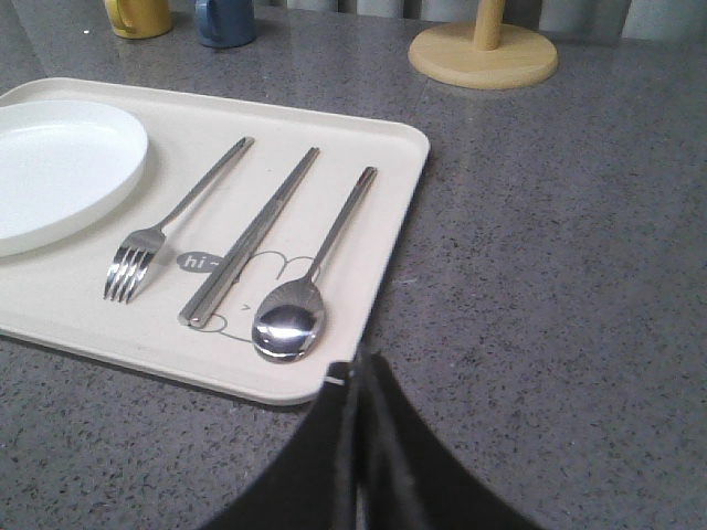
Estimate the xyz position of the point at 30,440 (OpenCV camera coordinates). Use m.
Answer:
(-0.145, 0.085, 0.248)

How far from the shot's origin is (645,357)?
27.9 cm

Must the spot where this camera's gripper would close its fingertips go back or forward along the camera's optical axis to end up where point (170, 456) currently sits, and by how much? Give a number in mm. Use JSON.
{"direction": "forward", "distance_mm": 125}

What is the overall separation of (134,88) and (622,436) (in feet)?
1.514

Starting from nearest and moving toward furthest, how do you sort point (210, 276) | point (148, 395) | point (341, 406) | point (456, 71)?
point (341, 406) < point (148, 395) < point (210, 276) < point (456, 71)

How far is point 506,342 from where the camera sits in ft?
0.941

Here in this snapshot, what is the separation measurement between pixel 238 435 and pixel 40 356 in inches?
4.66

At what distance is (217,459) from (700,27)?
0.645 metres

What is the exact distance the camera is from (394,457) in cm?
7.6

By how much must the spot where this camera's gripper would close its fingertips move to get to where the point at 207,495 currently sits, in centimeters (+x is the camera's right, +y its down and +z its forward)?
(-6.3, 6.9, 11.2)

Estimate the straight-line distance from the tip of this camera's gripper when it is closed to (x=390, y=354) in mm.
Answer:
168

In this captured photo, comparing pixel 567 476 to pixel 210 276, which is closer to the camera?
pixel 567 476

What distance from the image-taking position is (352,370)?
4.19 inches

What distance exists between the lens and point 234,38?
59.0cm

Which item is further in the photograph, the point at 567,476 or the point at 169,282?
the point at 169,282

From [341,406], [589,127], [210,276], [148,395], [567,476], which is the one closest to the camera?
[341,406]

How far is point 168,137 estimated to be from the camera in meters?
0.445

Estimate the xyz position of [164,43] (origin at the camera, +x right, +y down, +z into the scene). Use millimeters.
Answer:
(-204, -229, 601)

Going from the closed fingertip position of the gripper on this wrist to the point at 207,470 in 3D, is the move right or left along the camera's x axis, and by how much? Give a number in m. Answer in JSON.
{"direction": "left", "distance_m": 0.065}

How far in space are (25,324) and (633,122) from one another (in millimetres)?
471

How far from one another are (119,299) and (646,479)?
0.277 metres

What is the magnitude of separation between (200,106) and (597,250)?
0.342 m

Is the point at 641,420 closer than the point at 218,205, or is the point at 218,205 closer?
the point at 641,420

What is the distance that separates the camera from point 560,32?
618 mm

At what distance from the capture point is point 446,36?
0.579 m

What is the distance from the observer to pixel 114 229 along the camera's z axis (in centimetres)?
36.0

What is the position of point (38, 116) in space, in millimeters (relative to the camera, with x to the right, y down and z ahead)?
(-257, -112, 453)
